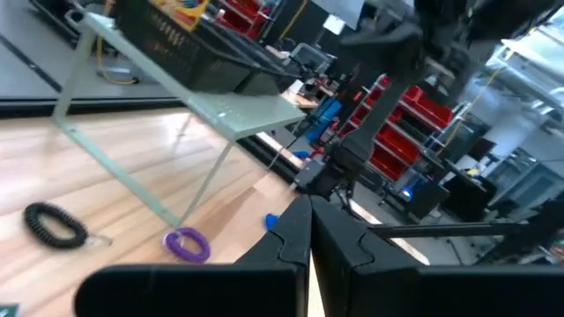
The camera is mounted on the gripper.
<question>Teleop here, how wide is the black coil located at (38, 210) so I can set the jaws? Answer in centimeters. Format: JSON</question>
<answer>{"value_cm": 4}</answer>
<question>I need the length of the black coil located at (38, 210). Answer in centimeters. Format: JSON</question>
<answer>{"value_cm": 6}</answer>
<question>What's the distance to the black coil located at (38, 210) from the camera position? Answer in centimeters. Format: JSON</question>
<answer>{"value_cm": 27}</answer>
